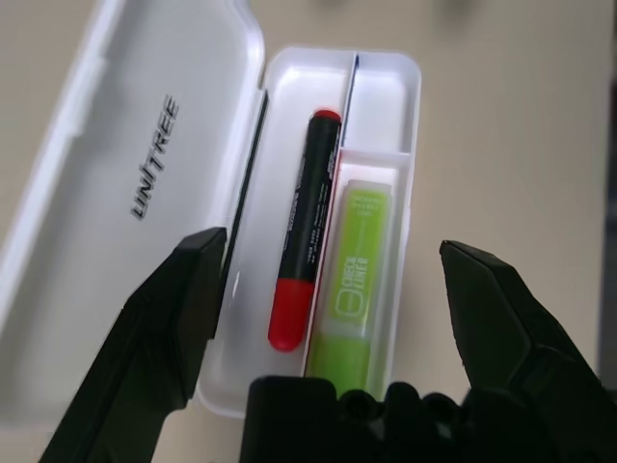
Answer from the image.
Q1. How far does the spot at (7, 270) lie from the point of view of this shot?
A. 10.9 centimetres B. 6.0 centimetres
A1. A

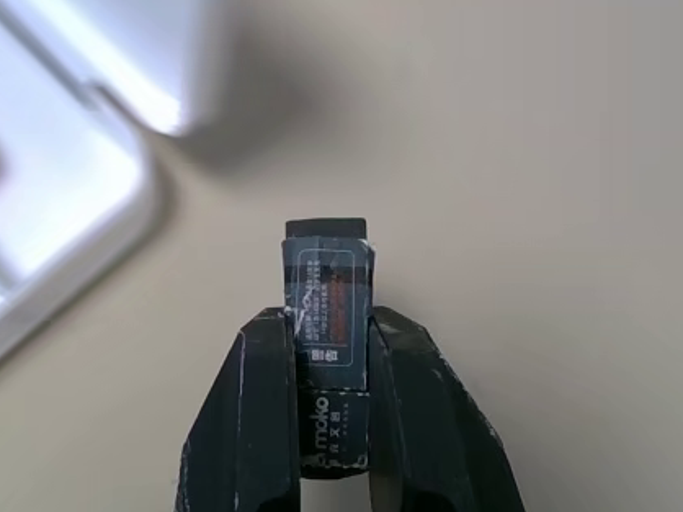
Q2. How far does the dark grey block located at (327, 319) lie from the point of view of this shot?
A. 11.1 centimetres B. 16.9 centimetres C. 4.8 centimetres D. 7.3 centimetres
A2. A

